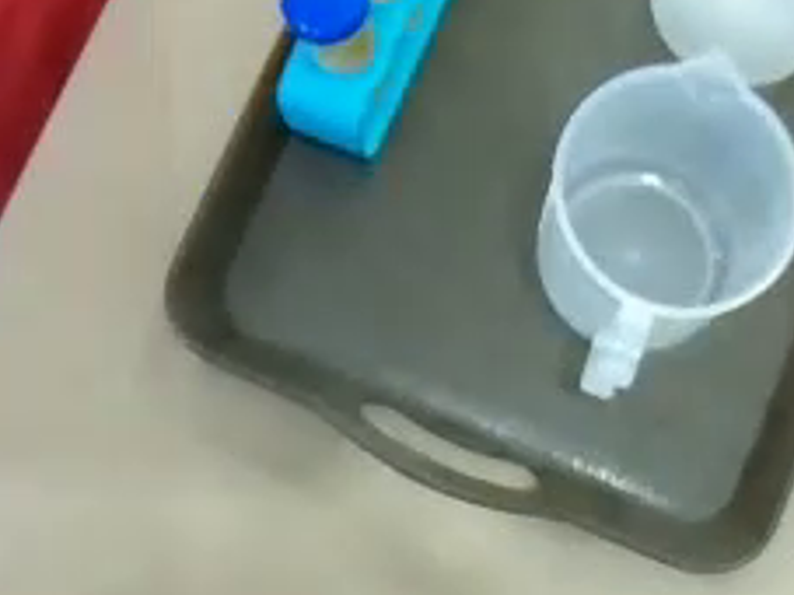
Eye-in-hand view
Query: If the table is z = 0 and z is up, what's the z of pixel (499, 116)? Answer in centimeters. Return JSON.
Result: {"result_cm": 0.0}
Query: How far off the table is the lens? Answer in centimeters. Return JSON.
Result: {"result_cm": 56.9}
